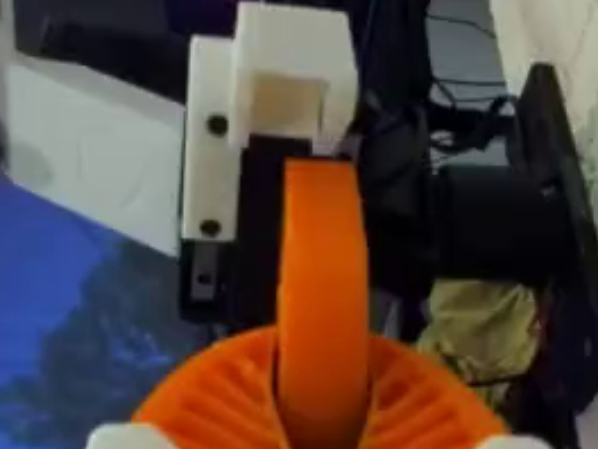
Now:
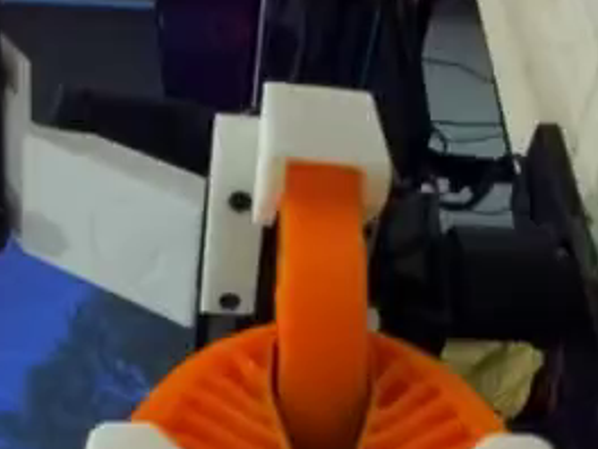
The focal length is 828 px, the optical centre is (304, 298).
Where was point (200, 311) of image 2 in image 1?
[183, 239]
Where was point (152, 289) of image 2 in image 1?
[136, 217]
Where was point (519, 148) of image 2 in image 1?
[514, 89]
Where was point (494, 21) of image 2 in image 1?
out of view
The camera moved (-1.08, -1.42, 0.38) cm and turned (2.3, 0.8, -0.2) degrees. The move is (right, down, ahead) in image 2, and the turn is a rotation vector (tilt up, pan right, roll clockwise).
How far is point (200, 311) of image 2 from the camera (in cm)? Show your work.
Match in image 1: (183, 239)
Lens distortion: small
Corrected for the turn = (183, 239) rotated by (-2.3, -0.8, 0.2) degrees = (172, 272)
Shift in y = 272 - 311 = -39 px
Pixels from centre = 272 - 298 = -26 px
Depth = (focal length * move down - pixels from centre * move ahead) / shift = (828 * (-1.42) - (-26) * 0.38) / (-39) = (-1175.76 - (-9.88)) / (-39) = -1165.88 / (-39) = 29.9 cm
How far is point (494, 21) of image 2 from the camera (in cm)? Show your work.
Match in image 1: out of view, so can't triangulate
Depth ≈ 63.0 cm
